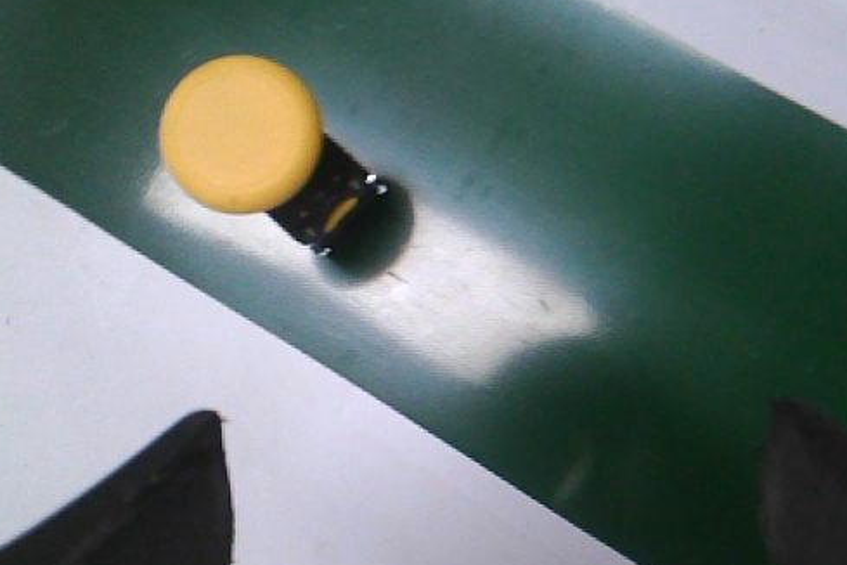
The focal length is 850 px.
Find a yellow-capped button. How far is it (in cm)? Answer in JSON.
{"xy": [243, 136], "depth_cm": 17.2}
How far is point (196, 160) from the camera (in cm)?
17.0
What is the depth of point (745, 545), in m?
0.25
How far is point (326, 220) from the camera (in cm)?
21.5
